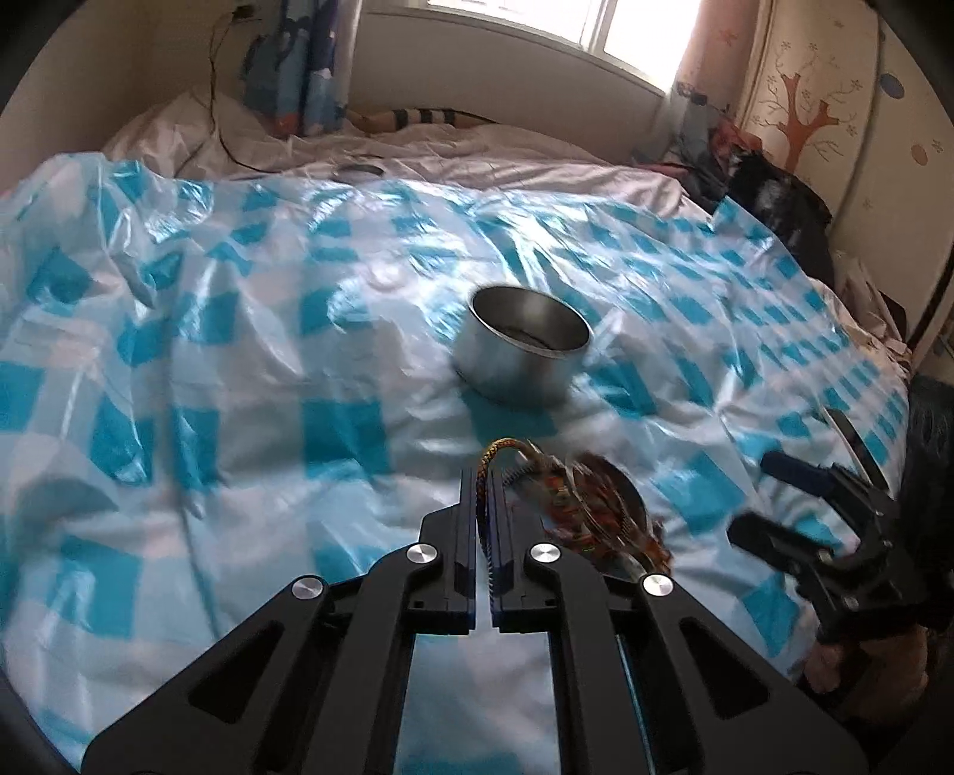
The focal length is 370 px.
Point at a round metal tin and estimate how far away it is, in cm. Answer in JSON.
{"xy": [519, 358], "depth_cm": 23.3}
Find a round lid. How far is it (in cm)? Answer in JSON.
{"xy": [359, 173], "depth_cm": 58.9}
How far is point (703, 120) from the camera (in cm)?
89.7
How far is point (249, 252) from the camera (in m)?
0.34
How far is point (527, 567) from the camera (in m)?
0.08
